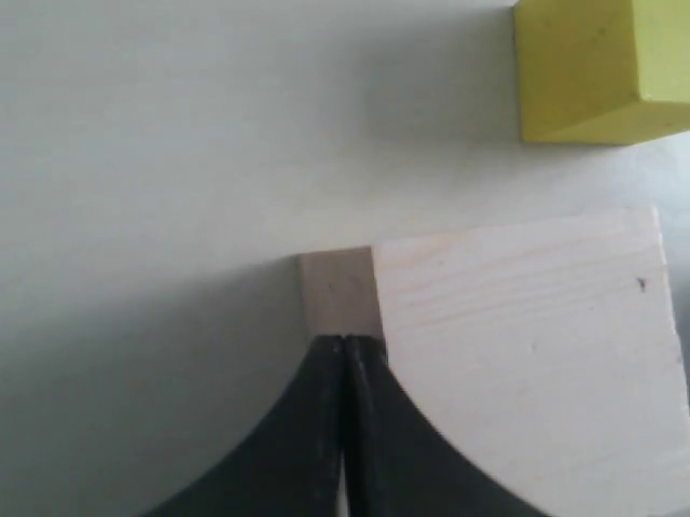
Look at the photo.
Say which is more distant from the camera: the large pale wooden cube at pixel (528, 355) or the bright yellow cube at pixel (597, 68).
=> The bright yellow cube, by depth.
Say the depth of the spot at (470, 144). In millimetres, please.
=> Around 218 millimetres.
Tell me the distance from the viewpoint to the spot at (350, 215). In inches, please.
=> It's 7.9 inches away.
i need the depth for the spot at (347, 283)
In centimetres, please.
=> The camera is 13.6 centimetres from the spot at (347, 283).
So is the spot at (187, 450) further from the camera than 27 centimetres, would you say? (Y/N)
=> N
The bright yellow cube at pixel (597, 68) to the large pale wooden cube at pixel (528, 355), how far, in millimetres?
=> About 105 millimetres.
